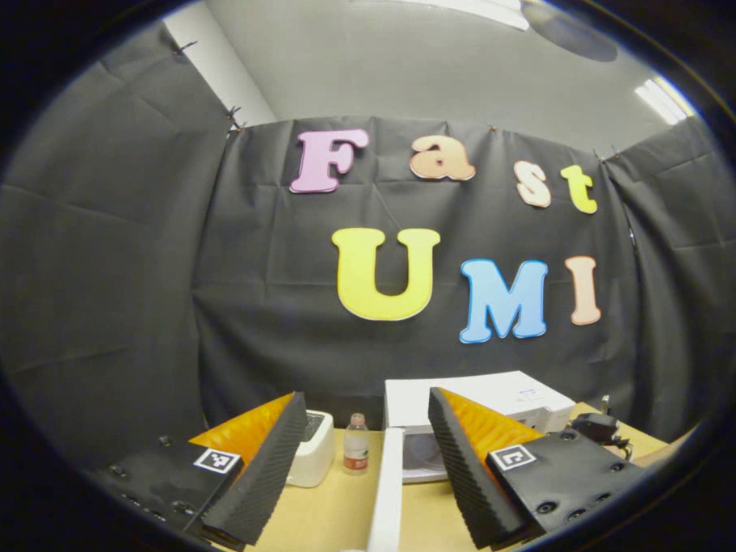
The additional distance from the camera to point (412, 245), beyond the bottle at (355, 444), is 36 cm.
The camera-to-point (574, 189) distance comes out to 86 cm.
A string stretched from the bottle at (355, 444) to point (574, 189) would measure 140 cm.
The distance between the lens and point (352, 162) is 91 cm.
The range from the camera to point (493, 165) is 88 cm.
